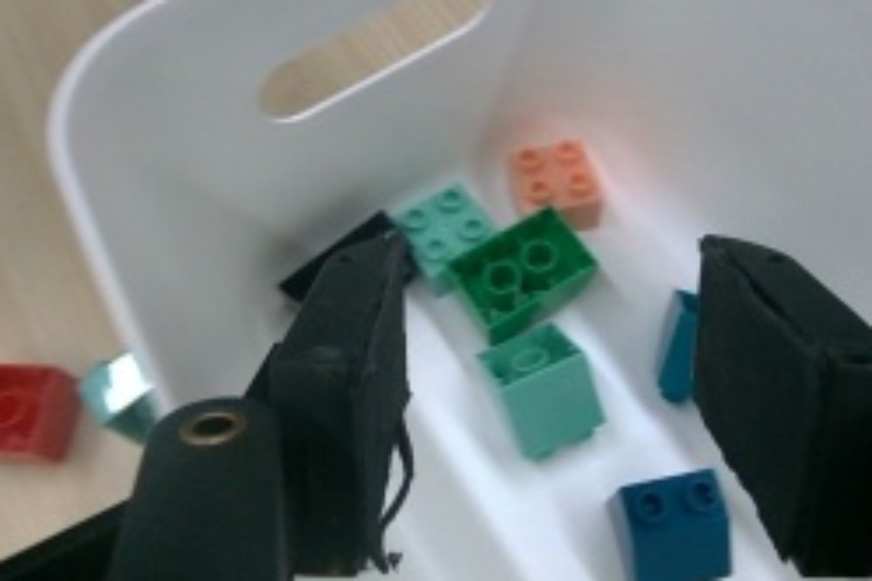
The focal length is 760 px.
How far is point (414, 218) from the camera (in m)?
0.293
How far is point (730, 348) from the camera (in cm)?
8.6
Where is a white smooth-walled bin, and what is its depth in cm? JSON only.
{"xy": [800, 120], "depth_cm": 22.4}
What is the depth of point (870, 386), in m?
0.068
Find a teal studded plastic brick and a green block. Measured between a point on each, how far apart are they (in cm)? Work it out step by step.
Teal studded plastic brick: at (534, 365), depth: about 26.1 cm
Green block: at (446, 225), depth: about 29.0 cm
Difference across the image: about 5.8 cm
Depth difference = 29.0 - 26.1 = 2.9 cm
Straight-line distance = sqrt(difference across the image^2 + depth difference^2) = sqrt(5.8^2 + 2.9^2) = 6.5 cm
